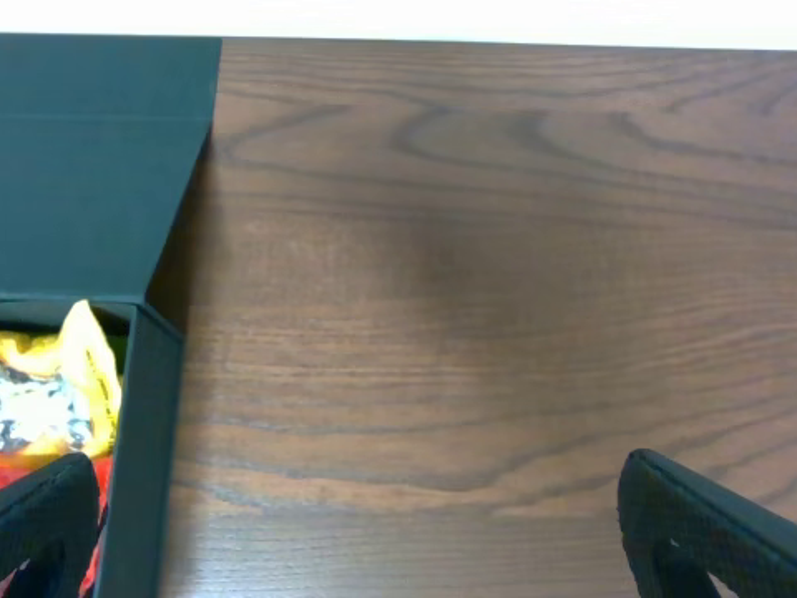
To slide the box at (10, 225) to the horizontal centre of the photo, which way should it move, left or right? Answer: right
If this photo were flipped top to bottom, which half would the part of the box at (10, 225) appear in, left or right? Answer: left
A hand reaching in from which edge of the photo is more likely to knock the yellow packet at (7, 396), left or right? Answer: left
